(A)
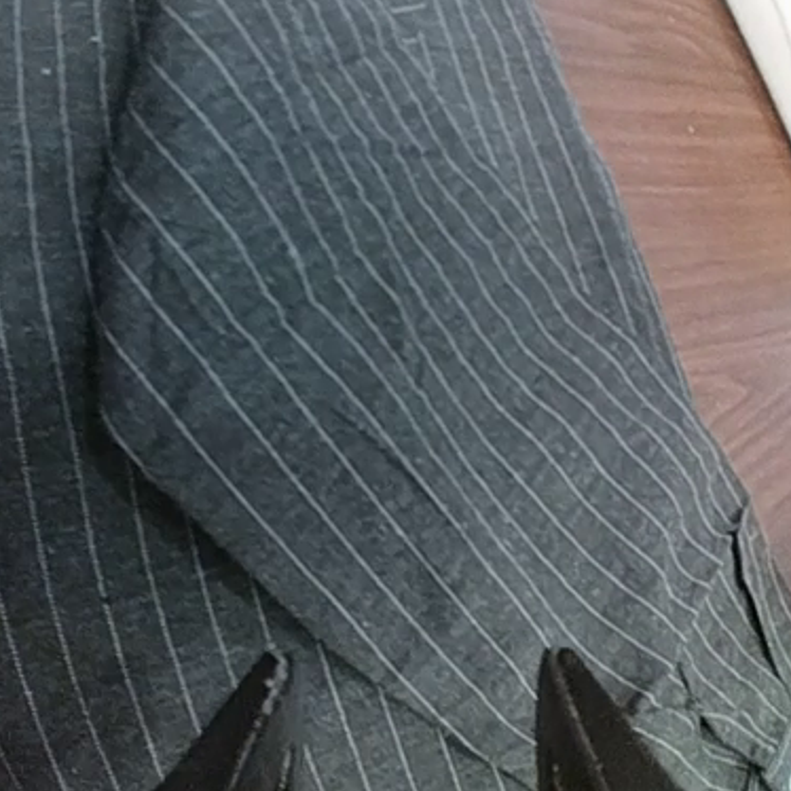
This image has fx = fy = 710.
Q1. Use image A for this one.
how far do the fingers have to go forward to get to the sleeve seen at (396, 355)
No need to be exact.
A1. Looks like 10 centimeters.

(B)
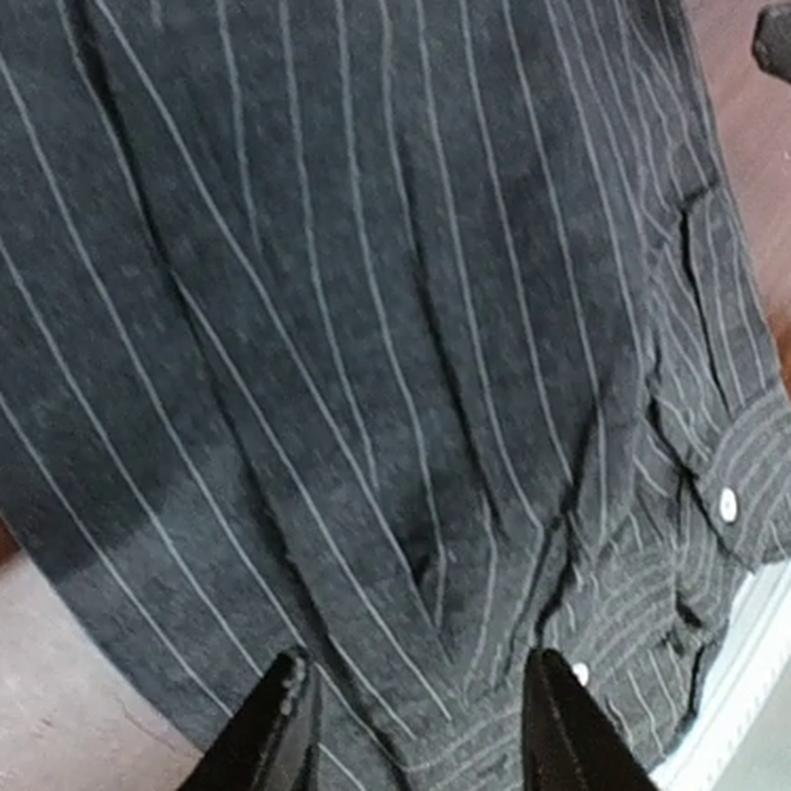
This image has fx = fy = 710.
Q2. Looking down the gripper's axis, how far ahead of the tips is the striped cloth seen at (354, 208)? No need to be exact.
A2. Close to 7 centimeters.

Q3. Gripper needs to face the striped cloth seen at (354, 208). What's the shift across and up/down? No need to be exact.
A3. Shift 1 centimeter to the left and 5 centimeters up.

